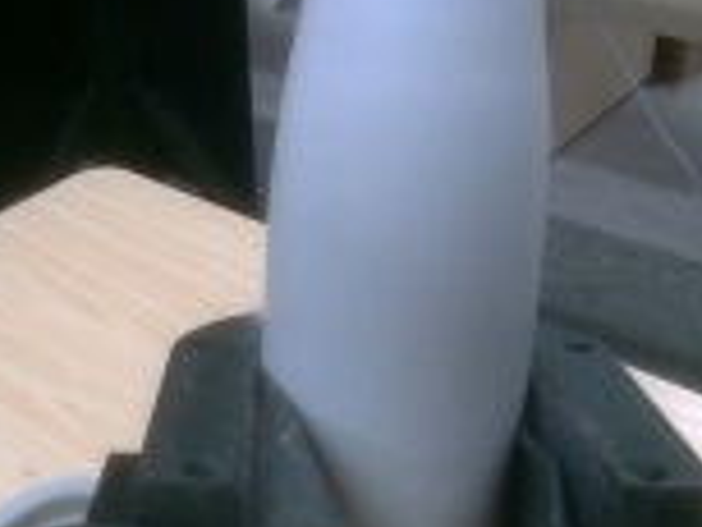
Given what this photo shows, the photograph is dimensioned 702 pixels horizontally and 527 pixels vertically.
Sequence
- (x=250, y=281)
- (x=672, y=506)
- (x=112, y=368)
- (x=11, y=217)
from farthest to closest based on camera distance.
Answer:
(x=11, y=217), (x=250, y=281), (x=112, y=368), (x=672, y=506)

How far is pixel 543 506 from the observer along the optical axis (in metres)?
0.086

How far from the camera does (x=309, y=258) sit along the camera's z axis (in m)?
0.085

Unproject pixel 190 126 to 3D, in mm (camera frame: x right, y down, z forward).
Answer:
(-220, -186, 1360)

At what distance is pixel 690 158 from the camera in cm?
209.4

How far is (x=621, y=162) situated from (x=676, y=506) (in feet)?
6.814

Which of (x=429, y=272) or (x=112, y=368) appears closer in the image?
(x=429, y=272)

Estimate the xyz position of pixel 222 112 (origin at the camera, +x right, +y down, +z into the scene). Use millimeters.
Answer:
(-179, -207, 1384)

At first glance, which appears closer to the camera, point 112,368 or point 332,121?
point 332,121

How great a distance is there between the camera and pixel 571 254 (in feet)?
5.955

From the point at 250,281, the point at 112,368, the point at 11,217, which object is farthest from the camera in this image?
the point at 11,217

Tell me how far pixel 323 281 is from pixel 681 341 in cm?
162.2

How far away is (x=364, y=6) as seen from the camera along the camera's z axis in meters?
0.079

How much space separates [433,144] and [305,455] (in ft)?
0.096

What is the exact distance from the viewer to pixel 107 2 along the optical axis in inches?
47.08

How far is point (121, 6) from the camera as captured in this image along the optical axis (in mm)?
1212

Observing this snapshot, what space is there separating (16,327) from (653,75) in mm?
2116

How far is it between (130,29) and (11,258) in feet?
2.483

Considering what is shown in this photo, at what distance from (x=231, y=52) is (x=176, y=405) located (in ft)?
4.299

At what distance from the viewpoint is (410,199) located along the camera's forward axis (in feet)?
0.265

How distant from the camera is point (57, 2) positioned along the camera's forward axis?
44.62 inches

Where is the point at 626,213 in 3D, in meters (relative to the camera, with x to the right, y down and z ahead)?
(0.514, -0.092, 1.923)

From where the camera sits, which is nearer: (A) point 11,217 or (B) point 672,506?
(B) point 672,506
